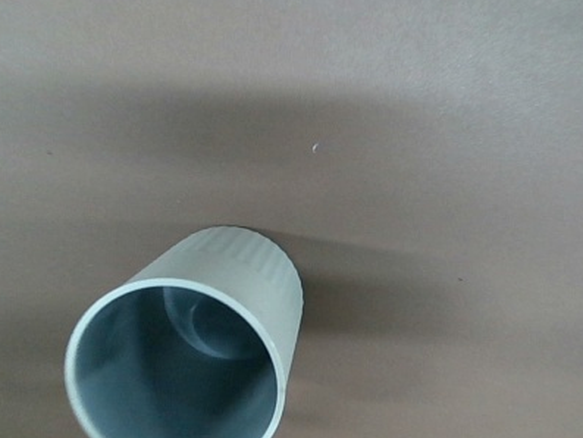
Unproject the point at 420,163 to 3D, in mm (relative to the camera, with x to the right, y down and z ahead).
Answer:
(64, -27, 277)

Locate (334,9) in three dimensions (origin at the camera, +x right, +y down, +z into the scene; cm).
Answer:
(2.0, -9.6, 26.7)

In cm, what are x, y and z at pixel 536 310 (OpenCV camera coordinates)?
(12.8, 4.8, 28.6)

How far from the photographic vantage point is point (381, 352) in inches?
11.93

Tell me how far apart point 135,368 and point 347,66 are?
17.3 centimetres

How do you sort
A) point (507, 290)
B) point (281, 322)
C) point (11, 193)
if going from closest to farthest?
point (281, 322), point (507, 290), point (11, 193)

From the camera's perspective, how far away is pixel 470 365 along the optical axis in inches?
11.73

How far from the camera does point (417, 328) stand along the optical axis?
29.7 cm

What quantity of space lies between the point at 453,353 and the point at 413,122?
0.124 m

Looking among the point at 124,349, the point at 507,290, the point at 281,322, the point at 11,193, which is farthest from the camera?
the point at 11,193

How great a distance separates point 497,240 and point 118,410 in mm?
195

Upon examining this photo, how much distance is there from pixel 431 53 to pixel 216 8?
102 mm

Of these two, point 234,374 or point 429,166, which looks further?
point 234,374

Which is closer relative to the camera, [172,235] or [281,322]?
[281,322]

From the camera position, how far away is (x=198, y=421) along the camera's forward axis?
0.849 feet

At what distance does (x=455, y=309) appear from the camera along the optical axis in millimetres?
292

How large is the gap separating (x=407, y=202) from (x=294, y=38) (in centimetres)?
9.5

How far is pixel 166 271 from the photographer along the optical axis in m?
0.223

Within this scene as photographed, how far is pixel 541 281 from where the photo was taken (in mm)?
282

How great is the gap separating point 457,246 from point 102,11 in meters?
0.207

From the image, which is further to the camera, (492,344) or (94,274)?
(94,274)

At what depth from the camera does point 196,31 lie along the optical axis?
10.93 inches

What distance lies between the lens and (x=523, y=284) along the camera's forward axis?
0.284 metres
